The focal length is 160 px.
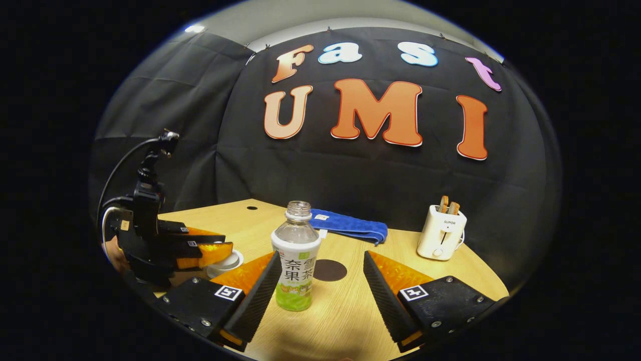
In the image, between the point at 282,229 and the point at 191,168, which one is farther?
the point at 191,168

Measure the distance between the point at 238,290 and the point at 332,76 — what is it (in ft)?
2.773

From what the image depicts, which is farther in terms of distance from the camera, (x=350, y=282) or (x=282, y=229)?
(x=350, y=282)

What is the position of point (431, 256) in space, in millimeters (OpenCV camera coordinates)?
(324, 240, 345)

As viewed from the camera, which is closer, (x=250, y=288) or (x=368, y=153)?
(x=250, y=288)

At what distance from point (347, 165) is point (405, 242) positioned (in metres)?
0.398

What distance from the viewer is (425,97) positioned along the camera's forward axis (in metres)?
0.441

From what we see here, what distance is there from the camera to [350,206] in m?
0.642

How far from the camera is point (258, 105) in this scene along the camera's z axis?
0.782 meters

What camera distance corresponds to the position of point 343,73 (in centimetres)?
57.5

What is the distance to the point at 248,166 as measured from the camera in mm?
839

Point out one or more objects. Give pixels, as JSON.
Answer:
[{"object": "water bottle", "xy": [296, 260]}]

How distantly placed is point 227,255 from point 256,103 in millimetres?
925

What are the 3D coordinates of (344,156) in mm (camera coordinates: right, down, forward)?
(90, -127, 618)

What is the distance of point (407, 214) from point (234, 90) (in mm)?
1428

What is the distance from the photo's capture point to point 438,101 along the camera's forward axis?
0.419m

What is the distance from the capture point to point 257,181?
824 mm

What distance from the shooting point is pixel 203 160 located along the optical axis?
81.1 cm
